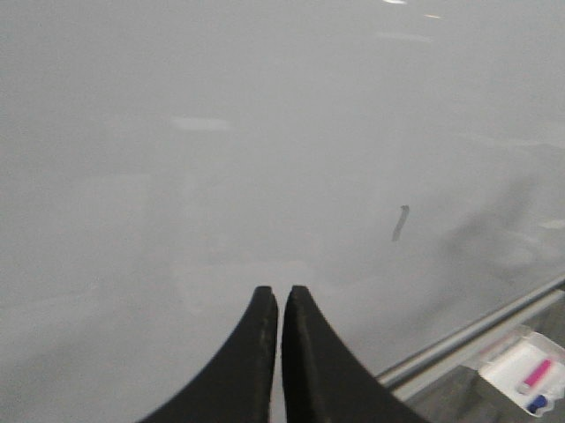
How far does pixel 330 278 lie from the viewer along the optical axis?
298mm

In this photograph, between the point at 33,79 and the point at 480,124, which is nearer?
the point at 33,79

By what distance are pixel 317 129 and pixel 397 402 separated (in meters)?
0.18

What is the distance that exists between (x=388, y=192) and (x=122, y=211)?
7.57 inches

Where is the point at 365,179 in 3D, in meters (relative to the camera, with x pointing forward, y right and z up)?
(0.286, 0.054, 0.010)

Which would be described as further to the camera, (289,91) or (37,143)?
(289,91)

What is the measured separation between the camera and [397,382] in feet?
1.43

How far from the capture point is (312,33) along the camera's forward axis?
21.3 cm

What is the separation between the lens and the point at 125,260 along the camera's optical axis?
0.19 m

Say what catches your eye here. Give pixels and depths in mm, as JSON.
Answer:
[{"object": "rail", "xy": [477, 330], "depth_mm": 516}, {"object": "whiteboard", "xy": [222, 150], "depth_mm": 201}]

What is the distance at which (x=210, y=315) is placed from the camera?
233 mm

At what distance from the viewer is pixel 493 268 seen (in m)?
0.49

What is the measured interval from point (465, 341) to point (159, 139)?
0.48 meters

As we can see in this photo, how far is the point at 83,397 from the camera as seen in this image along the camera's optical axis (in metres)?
0.20

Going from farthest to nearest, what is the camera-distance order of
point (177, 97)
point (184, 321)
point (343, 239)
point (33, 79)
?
point (343, 239)
point (184, 321)
point (177, 97)
point (33, 79)

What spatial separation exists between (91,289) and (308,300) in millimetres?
122

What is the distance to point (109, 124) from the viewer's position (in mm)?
165

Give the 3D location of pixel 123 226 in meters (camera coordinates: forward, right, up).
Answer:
(0.185, -0.068, -0.014)
